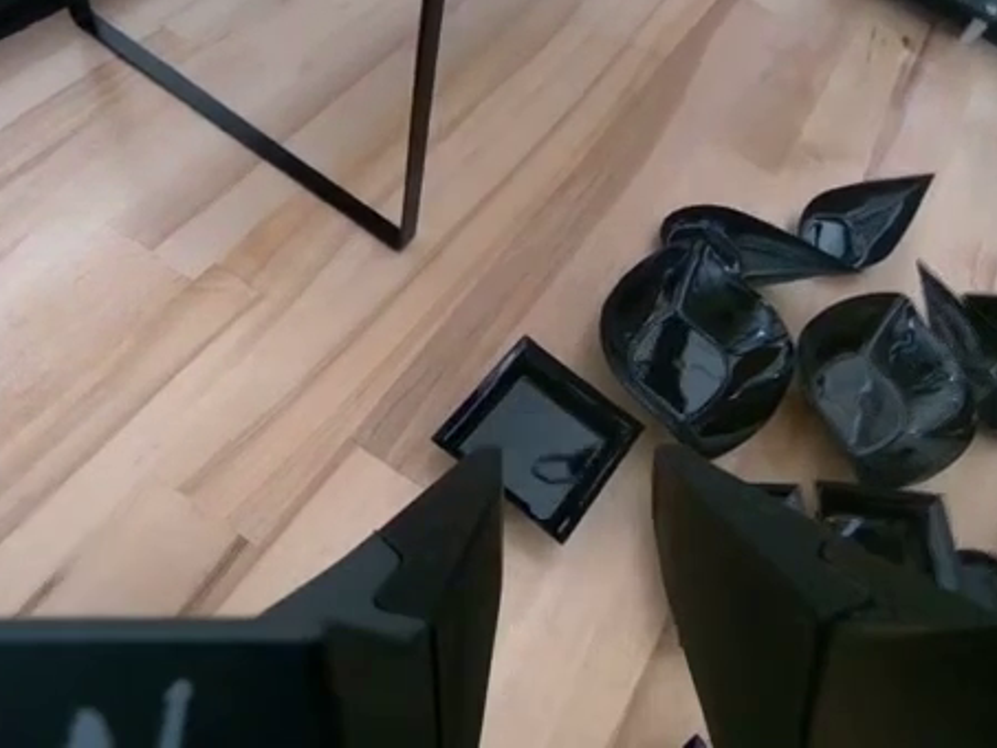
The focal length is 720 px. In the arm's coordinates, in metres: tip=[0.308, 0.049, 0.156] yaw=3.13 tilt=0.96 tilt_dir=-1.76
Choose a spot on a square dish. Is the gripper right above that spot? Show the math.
Square dish: pixel (540, 434)
Going straight down, the gripper lands at: (434, 673)
Gap right in the picture ≈ 0.034 m
Gap up in the picture ≈ 0.087 m
Picture right, in the arm's axes = (cos(yaw), sin(yaw)) = (cos(3.13), sin(3.13)) = (-1.000, 0.012)
Picture up, in the arm's axes = (-sin(yaw), cos(yaw)) = (-0.012, -1.000)
Move = gap right × picture right + gap up × picture up = 0.034 × (-1.000, 0.012) + 0.087 × (-0.012, -1.000) = (-0.035, -0.087) m
Goal = tip + move = (0.308, 0.049) + (-0.035, -0.087) = (0.273, -0.038) m
Distance to move = √((-0.035)² + (-0.087)²) = 0.094 m
Lined up (within 0.02 m)? 0.094 ≥ 0.02, so no
